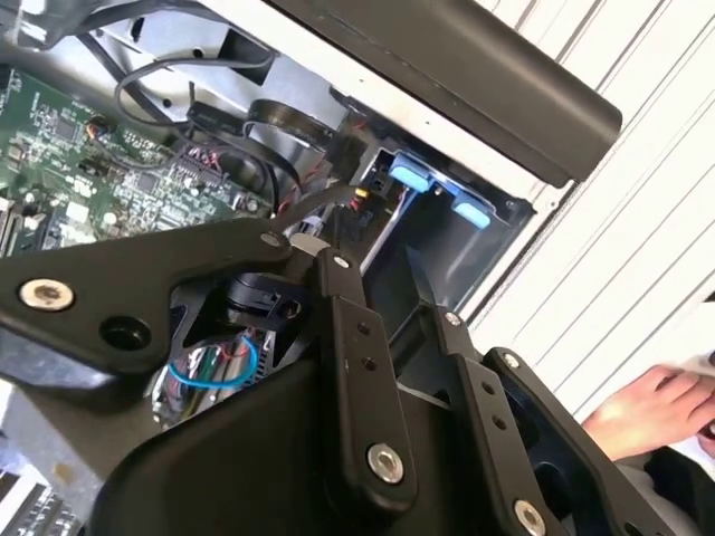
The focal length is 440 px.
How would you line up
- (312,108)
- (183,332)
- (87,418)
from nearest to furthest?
(87,418)
(183,332)
(312,108)

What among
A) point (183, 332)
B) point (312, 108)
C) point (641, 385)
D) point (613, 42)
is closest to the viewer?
point (183, 332)

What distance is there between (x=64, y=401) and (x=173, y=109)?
28.5 centimetres

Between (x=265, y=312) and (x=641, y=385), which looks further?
(x=641, y=385)

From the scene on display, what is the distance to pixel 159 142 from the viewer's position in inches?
12.12

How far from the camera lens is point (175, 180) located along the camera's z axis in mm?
314

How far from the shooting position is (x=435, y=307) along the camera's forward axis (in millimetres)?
128

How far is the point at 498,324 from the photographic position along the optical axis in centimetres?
40.0

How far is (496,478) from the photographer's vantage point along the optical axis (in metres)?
0.07

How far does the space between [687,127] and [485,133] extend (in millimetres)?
264

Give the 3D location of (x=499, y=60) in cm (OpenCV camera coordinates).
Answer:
(5.1, -7.2, 15.4)

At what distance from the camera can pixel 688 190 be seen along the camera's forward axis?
0.35 meters

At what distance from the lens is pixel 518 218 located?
0.19 m

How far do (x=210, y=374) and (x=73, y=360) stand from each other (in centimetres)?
29.2

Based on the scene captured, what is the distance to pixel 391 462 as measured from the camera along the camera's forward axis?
6.6cm

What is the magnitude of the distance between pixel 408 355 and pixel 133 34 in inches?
7.81

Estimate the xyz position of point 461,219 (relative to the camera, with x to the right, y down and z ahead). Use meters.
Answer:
(0.059, -0.026, 0.248)

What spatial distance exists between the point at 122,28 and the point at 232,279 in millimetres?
174

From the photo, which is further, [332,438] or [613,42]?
[613,42]

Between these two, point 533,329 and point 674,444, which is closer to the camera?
point 533,329

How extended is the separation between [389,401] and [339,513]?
21 millimetres

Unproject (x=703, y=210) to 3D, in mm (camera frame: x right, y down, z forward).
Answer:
(284, -46, 358)

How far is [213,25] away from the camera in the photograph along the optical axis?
0.675 feet
